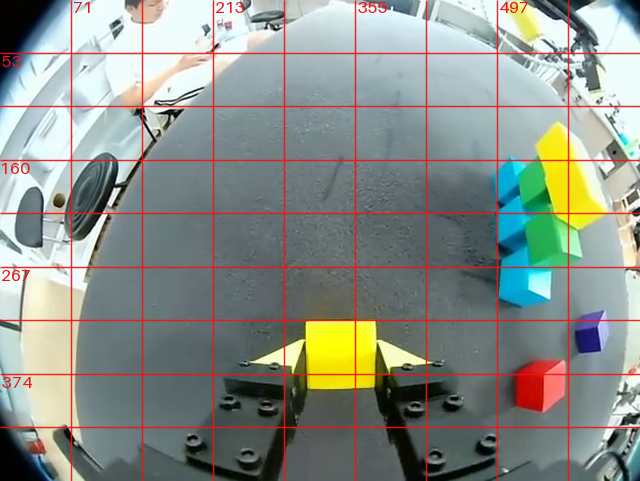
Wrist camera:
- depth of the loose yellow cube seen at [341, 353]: 9.6 centimetres
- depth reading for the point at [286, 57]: 23.5 centimetres
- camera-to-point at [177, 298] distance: 13.1 centimetres
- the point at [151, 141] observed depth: 110.2 centimetres
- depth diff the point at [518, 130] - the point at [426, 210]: 4.6 centimetres
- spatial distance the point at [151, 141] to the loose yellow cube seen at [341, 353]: 161.4 centimetres
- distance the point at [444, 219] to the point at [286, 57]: 27.2 centimetres
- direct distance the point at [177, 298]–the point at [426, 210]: 17.8 centimetres
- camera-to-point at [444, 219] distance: 14.9 centimetres
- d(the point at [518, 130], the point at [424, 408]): 32.9 centimetres
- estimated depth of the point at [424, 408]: 5.0 centimetres
